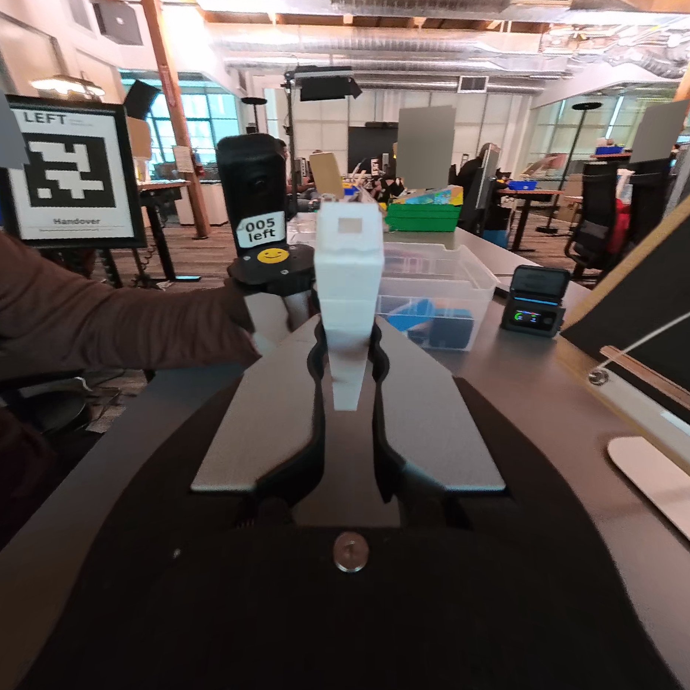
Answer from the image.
nearer to lens (the framed sign at pixel column 70, row 170 / the block at pixel column 348, row 282):
the block
point column 143, row 199 distance to camera:
212 centimetres
far object point column 189, row 0 vs point column 500, row 18:
point column 189, row 0
sensor-to-point column 132, row 49 distance:
483 centimetres
estimated 3D distance, the block at pixel column 348, row 282 to point column 12, row 12:
603 centimetres
closer to viewer point column 631, row 53 vs point column 12, row 12:
point column 12, row 12
